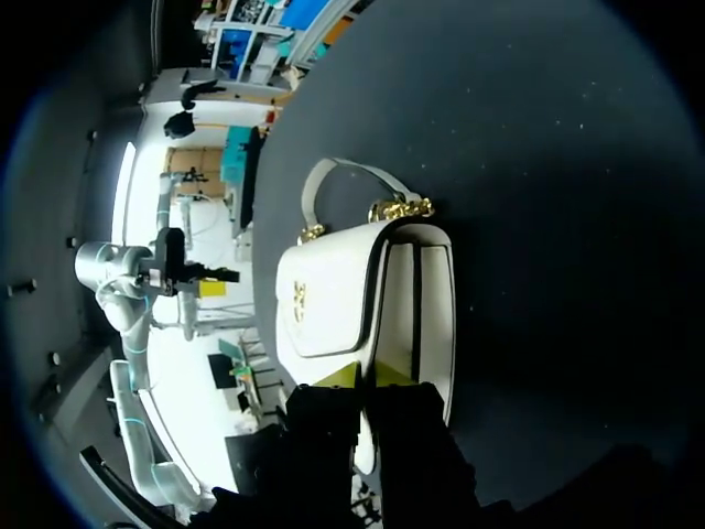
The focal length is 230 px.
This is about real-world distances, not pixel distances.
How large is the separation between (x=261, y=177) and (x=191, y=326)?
4.608ft

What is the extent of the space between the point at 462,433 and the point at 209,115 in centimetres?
395.4

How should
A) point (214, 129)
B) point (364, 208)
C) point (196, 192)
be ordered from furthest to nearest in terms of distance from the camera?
point (214, 129) > point (196, 192) > point (364, 208)

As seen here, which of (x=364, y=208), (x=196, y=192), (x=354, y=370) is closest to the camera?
(x=354, y=370)

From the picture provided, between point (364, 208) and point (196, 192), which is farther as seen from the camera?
point (196, 192)

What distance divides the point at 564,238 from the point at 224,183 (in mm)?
3442

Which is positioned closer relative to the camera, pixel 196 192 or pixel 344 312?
pixel 344 312

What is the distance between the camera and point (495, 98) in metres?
0.092

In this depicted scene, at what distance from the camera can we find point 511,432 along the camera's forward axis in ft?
0.299

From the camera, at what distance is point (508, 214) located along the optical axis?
0.100 meters

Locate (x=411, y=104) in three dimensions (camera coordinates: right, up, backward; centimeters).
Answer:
(3.6, 13.4, -14.6)

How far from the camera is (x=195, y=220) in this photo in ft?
6.700

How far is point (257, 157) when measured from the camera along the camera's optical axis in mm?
1271

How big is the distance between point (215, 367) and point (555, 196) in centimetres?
360.9

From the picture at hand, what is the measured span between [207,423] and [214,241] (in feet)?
9.129

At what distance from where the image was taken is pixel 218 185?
2.565m

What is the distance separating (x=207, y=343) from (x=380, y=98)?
11.387 ft

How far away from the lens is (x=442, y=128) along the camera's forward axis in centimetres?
12.7

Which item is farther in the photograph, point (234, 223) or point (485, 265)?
point (234, 223)

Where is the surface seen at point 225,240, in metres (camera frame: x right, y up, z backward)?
(-1.604, 0.385, -2.329)

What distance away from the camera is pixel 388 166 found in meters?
0.173

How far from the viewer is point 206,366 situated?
2.582 meters

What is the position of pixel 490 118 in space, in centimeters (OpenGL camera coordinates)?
(7.2, 9.0, -9.8)
